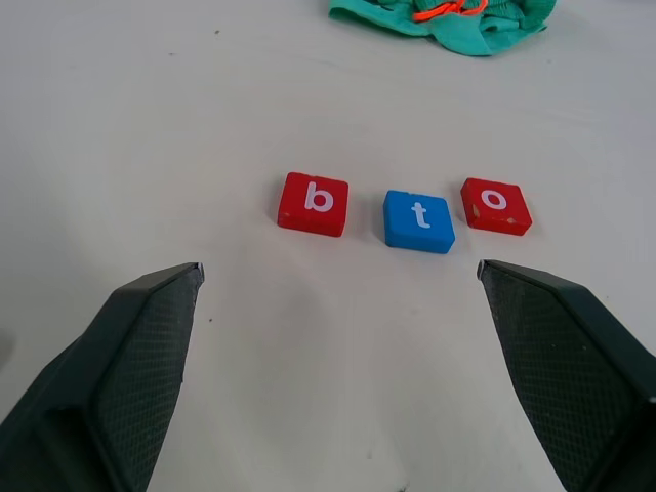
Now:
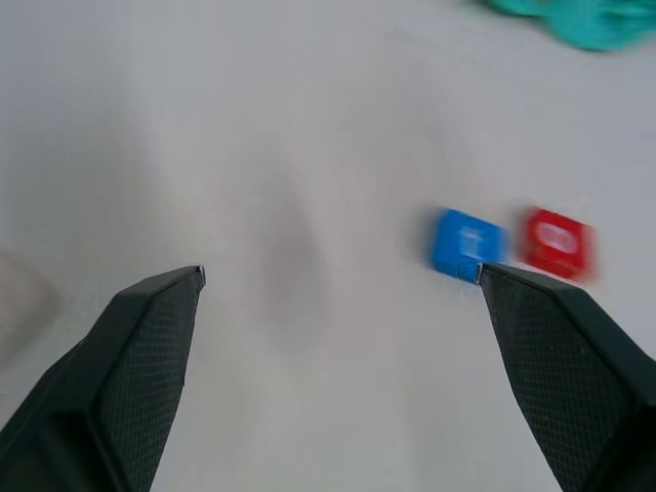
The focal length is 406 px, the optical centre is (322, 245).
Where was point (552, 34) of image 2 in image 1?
[444, 47]
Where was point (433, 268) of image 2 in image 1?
[385, 241]
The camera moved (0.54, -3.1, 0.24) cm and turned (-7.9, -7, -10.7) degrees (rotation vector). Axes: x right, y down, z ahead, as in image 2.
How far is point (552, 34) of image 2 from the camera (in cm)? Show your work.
Match in image 1: (444, 47)
Lens distortion: small
Corrected for the turn = (444, 47) rotated by (7.9, 7, 10.7) degrees = (559, -5)
Disparity in y = -5 − 34 = -39 px
Pixels from centre = -5 − 245 = -250 px
Depth = (focal length × move down − pixels from centre × move ahead) ÷ disparity = (406 × (-3.1) − (-250) × 0.24) ÷ (-39) = (-1258.6 − (-60)) ÷ (-39) = -1198.6 ÷ (-39) = 30.7 cm
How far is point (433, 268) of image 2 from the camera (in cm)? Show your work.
Match in image 1: (385, 241)
Lens distortion: small
Corrected for the turn = (385, 241) rotated by (7.9, 7, 10.7) degrees = (443, 201)
Disparity in y = 201 − 268 = -67 px
Pixels from centre = 201 − 245 = -44 px
Depth = (focal length × move down − pixels from centre × move ahead) ÷ disparity = (406 × (-3.1) − (-44) × 0.24) ÷ (-67) = (-1258.6 − (-10.56)) ÷ (-67) = -1248.04 ÷ (-67) = 18.6 cm
